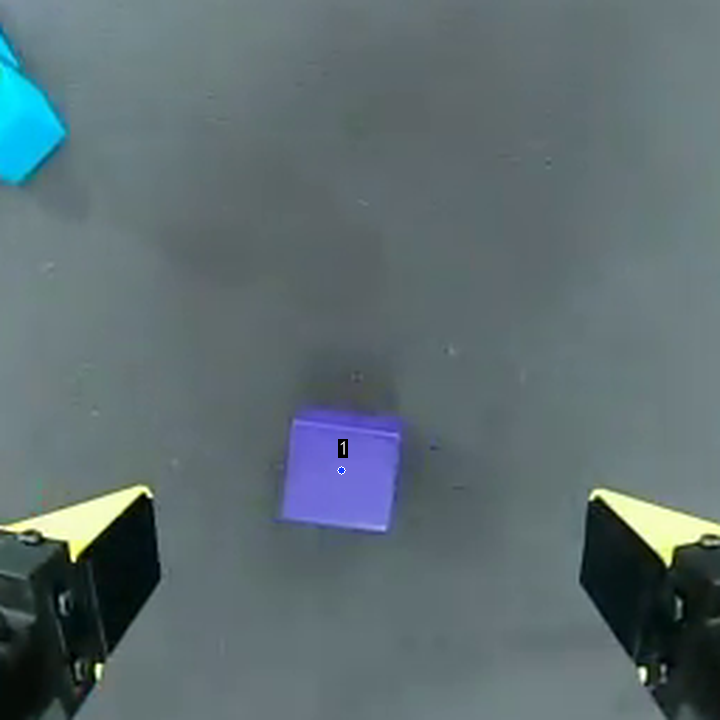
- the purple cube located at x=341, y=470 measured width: 3.2 cm.
